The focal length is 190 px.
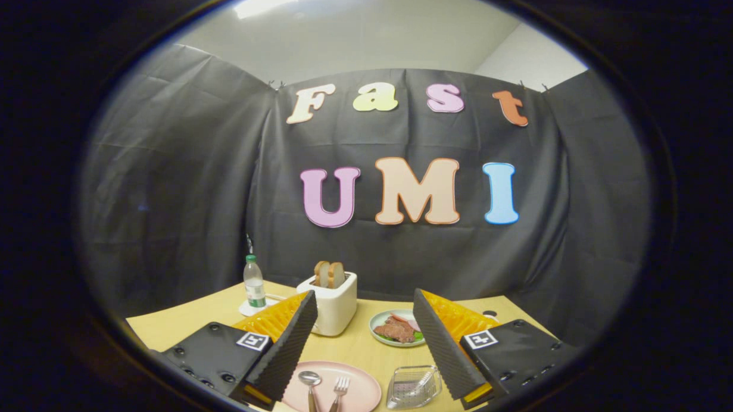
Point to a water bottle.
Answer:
(253,282)

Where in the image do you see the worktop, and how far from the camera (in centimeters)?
(353, 346), 36.9 centimeters

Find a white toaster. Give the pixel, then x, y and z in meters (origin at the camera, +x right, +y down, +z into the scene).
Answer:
[333, 303], at (-0.082, 0.271, 0.413)

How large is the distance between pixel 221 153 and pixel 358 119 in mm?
708

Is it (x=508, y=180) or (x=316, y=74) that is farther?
(x=316, y=74)

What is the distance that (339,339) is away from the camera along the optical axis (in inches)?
15.90

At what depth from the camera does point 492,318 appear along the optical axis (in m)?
0.422

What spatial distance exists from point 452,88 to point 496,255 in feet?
2.942

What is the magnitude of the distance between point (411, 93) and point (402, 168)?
1.472ft

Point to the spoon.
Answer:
[311,381]

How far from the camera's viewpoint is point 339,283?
1.686ft

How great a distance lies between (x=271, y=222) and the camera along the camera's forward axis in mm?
865

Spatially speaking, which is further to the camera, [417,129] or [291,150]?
[291,150]

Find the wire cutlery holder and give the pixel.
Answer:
[413, 386]

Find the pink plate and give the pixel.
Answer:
(356, 384)

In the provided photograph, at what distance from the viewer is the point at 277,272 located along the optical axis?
83.9 cm

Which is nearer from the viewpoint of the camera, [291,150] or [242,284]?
[242,284]

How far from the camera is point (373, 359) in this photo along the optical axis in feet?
1.037

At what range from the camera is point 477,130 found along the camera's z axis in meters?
0.681

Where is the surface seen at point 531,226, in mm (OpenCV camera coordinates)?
(671, 83, 578)

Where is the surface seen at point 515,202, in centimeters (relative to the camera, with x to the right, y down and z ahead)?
(60.2, -2.8, 61.9)

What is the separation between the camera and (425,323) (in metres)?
0.098

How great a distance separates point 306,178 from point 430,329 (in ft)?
2.747
